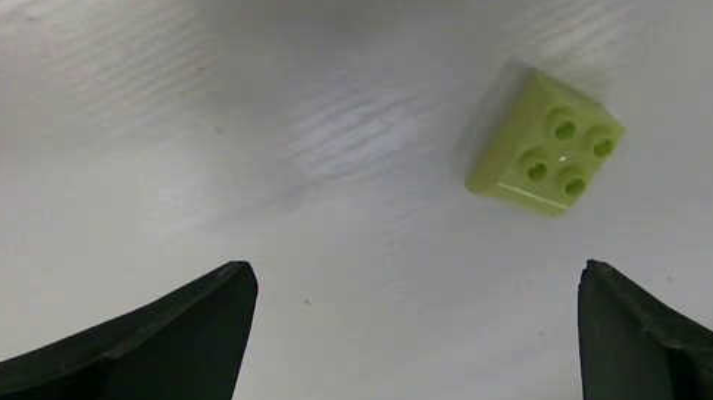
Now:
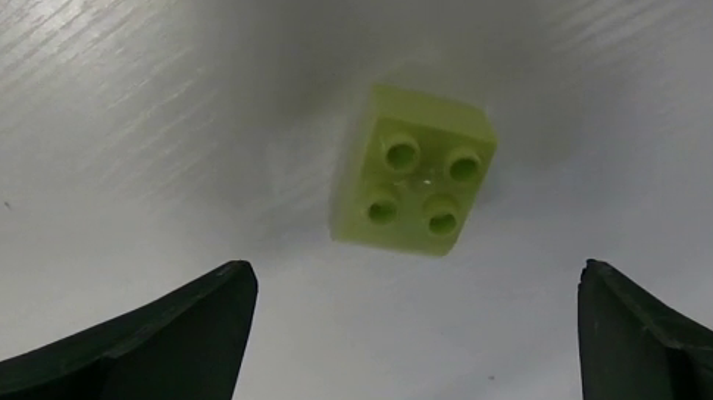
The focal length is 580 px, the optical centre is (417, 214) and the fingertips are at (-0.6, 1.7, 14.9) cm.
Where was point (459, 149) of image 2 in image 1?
[601, 132]
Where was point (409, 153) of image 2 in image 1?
[570, 130]
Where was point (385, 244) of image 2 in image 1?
[521, 199]
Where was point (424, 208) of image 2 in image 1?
[564, 173]
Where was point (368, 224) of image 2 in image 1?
[524, 179]
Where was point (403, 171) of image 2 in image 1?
[565, 142]
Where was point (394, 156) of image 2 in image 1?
[559, 130]
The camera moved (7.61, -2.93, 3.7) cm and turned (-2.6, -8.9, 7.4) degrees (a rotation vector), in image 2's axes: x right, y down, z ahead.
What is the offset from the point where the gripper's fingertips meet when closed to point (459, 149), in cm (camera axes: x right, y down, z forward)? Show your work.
Match in image 1: (601, 132)
Lens distortion: small
Corrected for the turn = (601, 132) rotated by (2.6, 8.9, -7.4) degrees = (693, 68)
Disparity in x = 693 − 459 = 234 px
Pixels from centre = 693 − 417 = 276 px
Depth = (focal length × move right − pixels from centre × move ahead) / disparity = (580 × 7.61 − 276 × 3.7) / 234 = (4413.8 − 1021.2) / 234 = 3392.6 / 234 = 14.5 cm
Right of the camera = (x − centre x) × depth / focal length = (459 − 417) × 14.5 / 580 = 1.1 cm
Down from the camera = (y − centre y) × depth / focal length = (149 − 214) × 14.5 / 580 = -1.6 cm
From the fingertips = (right, down, depth) − fingertips = (1.1, -1.6, 14.5) − (-0.6, 1.7, 14.9) = (1.7, -3.3, -0.4) cm
Between the fingers? no
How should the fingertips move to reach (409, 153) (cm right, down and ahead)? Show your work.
Match in image 1: (570, 130)
Lens distortion: small
Corrected for the turn = (570, 130) rotated by (2.6, 8.9, -7.4) degrees = (658, 71)
Disparity in x = 658 − 409 = 249 px
Pixels from centre = 658 − 417 = 241 px
Depth = (focal length × move right − pixels from centre × move ahead) / disparity = (580 × 7.61 − 241 × 3.7) / 249 = (4413.8 − 891.7) / 249 = 3522.1 / 249 = 14.1 cm
Right of the camera = (x − centre x) × depth / focal length = (409 − 417) × 14.1 / 580 = -0.2 cm
Down from the camera = (y − centre y) × depth / focal length = (153 − 214) × 14.1 / 580 = -1.5 cm
From the fingertips = (right, down, depth) − fingertips = (-0.2, -1.5, 14.1) − (-0.6, 1.7, 14.9) = (0.4, -3.2, -0.8) cm
Between the fingers? no
